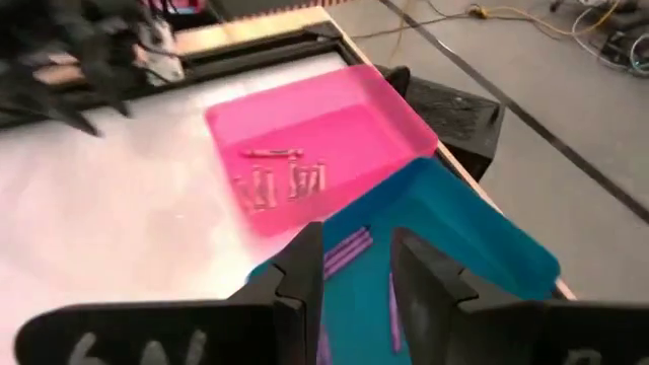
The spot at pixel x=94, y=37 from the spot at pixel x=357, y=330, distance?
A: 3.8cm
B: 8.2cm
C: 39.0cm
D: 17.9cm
C

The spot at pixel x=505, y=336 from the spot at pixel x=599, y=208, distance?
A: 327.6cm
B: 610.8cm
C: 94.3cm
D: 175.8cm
D

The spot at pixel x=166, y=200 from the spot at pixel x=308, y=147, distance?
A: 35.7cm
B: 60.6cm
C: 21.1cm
C

